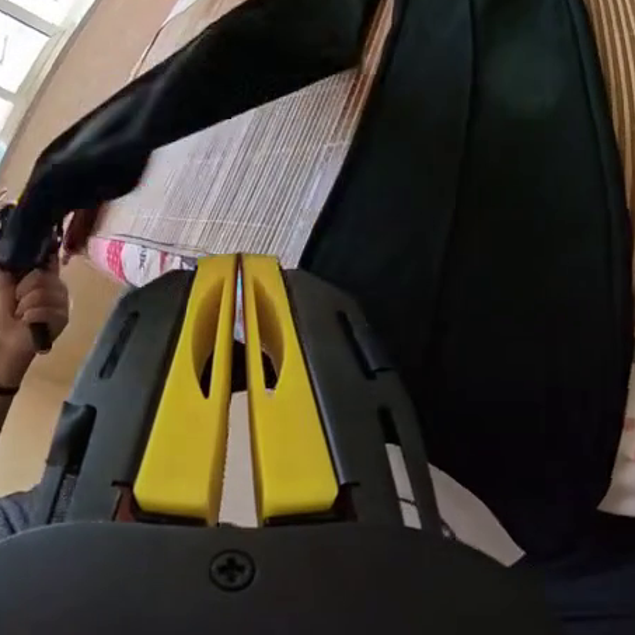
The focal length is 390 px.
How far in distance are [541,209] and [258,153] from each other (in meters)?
0.32

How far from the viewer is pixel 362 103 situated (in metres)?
0.34

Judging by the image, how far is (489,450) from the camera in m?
0.22

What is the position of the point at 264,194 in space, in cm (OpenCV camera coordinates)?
(-5.3, -12.9, 39.9)

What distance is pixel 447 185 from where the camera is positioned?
0.27m

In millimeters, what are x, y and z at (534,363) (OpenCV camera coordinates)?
(123, 28, 211)

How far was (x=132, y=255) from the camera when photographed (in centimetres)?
58.0

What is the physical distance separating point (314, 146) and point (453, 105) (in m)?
0.14

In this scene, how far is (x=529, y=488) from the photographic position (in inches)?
8.10

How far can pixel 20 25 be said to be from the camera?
1.14 metres

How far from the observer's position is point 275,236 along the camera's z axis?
0.36m

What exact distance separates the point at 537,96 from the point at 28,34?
208.8 cm

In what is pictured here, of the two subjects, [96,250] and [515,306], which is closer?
[515,306]

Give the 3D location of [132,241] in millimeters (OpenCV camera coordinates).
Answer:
(-304, -123, 596)

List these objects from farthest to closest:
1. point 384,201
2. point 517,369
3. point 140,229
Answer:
point 140,229
point 384,201
point 517,369

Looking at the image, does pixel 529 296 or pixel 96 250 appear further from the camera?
pixel 96 250

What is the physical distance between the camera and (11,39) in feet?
3.75

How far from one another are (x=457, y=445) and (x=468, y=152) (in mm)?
196

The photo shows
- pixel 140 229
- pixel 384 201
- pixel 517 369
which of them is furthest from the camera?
pixel 140 229

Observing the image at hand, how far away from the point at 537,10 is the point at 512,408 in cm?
30.2

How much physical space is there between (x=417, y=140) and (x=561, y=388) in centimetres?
20.6

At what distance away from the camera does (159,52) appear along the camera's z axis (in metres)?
0.96
